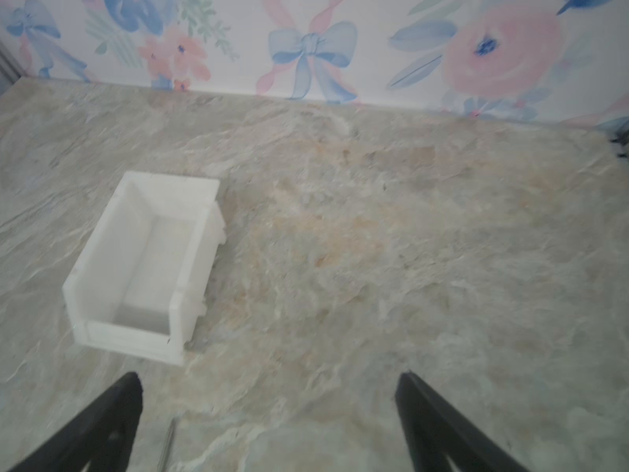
| the white bin near (133,289) distance to camera | 0.33 m |
| the white bin near (133,289) lateral displacement | Left by 0.18 m |
